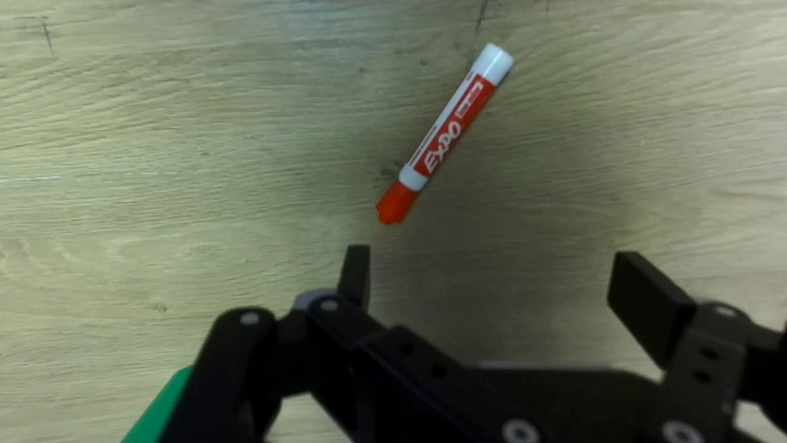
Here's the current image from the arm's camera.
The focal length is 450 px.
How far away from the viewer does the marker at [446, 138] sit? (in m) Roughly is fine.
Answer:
Roughly 0.27m.
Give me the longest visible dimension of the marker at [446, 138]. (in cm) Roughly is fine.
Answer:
Roughly 12cm.
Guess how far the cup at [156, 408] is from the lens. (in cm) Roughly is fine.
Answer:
Roughly 29cm.
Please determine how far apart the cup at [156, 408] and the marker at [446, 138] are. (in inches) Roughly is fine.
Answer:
Roughly 10in.
